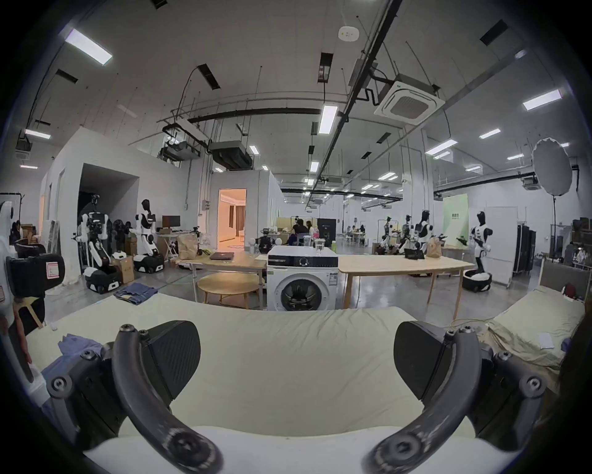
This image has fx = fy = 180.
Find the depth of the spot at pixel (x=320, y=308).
1426 mm
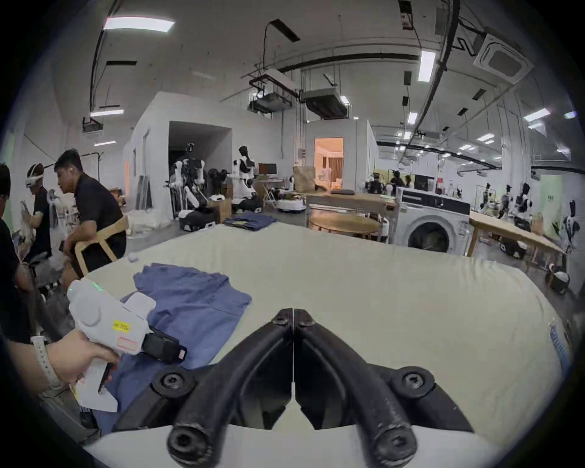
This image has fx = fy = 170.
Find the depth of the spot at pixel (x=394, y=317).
339 mm
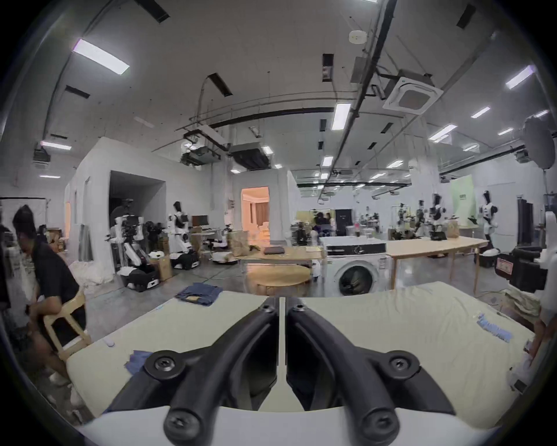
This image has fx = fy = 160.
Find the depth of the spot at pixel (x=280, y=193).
6418 mm
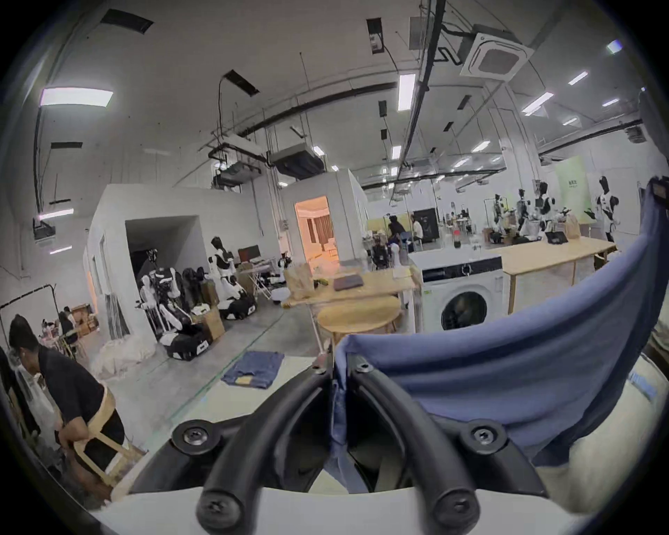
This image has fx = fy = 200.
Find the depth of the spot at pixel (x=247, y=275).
4202 mm
